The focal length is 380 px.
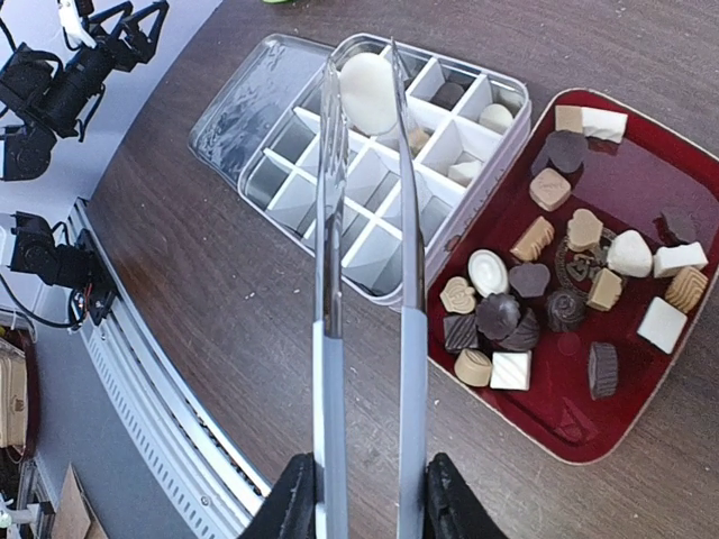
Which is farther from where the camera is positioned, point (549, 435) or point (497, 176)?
point (497, 176)

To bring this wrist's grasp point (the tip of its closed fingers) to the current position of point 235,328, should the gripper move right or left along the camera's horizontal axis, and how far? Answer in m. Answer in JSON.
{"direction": "left", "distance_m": 0.125}

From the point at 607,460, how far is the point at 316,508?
22.6 cm

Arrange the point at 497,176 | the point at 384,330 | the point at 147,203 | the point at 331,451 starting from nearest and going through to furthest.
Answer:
the point at 331,451, the point at 497,176, the point at 384,330, the point at 147,203

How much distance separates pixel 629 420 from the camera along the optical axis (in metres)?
0.184

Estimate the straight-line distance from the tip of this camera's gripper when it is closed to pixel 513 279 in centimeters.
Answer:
18.0

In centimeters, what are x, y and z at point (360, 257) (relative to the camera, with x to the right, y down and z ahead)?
(-0.3, -0.6, 25.8)

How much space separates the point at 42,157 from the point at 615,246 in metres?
0.580

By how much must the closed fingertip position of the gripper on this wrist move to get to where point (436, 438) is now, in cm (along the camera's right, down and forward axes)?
(4.9, 6.8, 15.8)

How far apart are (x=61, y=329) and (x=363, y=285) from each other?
59.2 cm

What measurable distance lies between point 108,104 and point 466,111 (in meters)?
0.624

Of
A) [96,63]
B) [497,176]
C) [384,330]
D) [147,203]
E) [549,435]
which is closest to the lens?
[549,435]

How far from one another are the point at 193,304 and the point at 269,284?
0.345 ft

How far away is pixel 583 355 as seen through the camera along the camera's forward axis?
22.1cm

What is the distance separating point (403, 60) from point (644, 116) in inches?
8.15

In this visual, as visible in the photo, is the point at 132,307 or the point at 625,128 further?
the point at 132,307

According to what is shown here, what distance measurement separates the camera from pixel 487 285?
0.804 feet

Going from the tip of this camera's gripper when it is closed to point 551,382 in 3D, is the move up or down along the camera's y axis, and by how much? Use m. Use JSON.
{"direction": "down", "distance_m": 0.022}

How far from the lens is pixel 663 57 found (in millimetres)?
231

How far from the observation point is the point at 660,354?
0.634 ft

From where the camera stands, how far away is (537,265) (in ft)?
0.762

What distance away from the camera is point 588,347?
220 mm

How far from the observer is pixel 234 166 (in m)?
0.398

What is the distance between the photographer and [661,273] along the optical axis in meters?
0.200

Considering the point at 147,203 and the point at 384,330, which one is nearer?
the point at 384,330

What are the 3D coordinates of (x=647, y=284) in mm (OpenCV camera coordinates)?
(193, 12, 211)

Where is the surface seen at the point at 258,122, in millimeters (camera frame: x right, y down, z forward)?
(-120, -163, 401)
